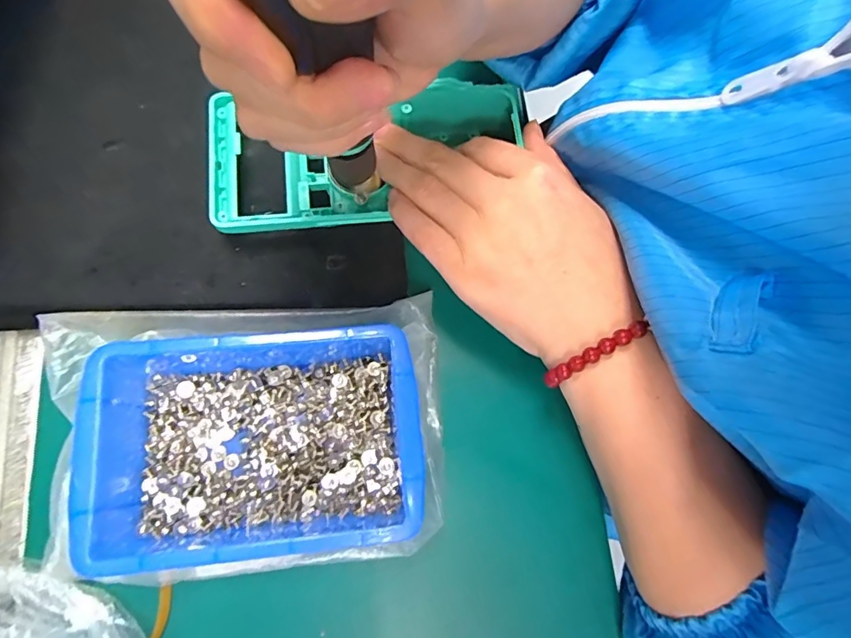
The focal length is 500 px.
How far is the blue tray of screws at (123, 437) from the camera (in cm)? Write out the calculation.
Edges: (69, 465), (428, 465)
Real span ≈ 17.6 cm
Span in the image = 428 - 69 = 359 px
Distance = focal length * real span / span in the image = 500 * 17.6 / 359 = 24.5 cm
